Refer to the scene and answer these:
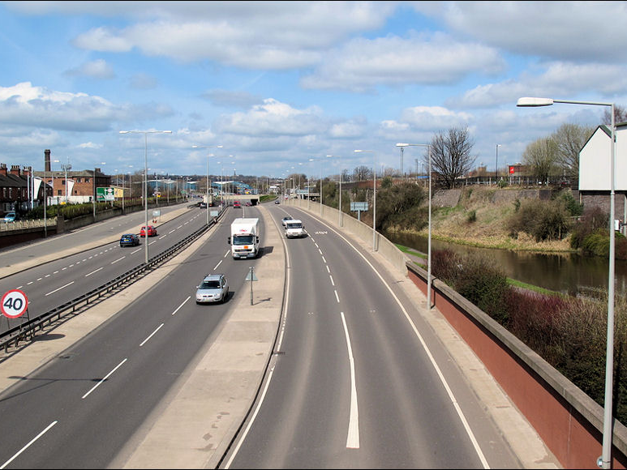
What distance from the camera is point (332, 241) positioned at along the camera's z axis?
185ft

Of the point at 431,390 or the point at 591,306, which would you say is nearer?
the point at 431,390

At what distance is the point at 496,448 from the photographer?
13459mm

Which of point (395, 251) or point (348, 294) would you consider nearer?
point (348, 294)

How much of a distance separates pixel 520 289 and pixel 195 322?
22.1 metres

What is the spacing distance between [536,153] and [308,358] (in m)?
62.7

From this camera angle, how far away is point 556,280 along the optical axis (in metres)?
44.8

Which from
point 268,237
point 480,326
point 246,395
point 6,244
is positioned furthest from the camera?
point 268,237

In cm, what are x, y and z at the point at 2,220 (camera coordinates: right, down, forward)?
(-4040, -183, 7180)

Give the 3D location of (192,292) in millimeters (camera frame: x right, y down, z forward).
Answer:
(-7309, 3510, 33546)

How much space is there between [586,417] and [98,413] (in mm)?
12157

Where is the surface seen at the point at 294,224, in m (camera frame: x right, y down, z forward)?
(-2.11, -1.18, 60.11)

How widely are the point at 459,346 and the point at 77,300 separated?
18.7 metres

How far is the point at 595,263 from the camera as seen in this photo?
51.6 metres

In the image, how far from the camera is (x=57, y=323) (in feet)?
83.8

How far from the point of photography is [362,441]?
13515 millimetres

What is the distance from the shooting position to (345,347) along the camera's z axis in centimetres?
2251

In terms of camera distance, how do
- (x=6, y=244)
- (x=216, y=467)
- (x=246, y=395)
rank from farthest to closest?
(x=6, y=244) > (x=246, y=395) > (x=216, y=467)

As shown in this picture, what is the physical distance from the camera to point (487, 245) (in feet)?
231

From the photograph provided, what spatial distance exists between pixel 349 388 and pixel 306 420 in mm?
2897

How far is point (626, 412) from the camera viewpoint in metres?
17.6

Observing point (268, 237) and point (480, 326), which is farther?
point (268, 237)

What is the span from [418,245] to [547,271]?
2559 cm
